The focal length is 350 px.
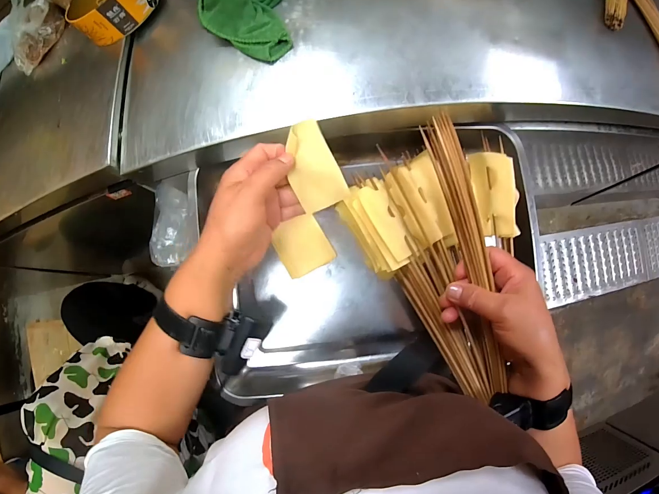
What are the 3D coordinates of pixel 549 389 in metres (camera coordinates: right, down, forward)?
(0.203, 0.124, 0.253)

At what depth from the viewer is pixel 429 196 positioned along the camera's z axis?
0.353 metres

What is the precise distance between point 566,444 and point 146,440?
1.338ft

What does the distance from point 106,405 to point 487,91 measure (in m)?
0.477

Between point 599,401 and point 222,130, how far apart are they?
1492mm

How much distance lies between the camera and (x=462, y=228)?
292 mm

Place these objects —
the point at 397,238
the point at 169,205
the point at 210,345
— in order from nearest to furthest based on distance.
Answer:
the point at 210,345 < the point at 397,238 < the point at 169,205

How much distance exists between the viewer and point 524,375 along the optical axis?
0.885 feet

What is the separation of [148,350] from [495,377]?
0.327 metres

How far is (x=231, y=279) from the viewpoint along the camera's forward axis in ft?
0.922

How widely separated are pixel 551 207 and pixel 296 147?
1.139 meters

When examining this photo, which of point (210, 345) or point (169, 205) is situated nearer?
point (210, 345)

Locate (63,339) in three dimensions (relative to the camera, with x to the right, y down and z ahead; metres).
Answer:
(-0.779, 0.252, 0.776)

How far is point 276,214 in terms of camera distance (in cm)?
32.7

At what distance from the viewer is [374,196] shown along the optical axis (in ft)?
1.141

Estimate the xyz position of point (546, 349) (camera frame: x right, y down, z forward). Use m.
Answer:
(0.191, 0.084, 0.252)

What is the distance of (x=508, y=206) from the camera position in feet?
1.101

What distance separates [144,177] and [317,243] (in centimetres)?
25.2

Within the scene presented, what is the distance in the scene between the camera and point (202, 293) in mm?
267

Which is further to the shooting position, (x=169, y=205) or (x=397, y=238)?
(x=169, y=205)

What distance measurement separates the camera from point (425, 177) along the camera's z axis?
0.357 m

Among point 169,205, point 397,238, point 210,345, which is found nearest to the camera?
point 210,345
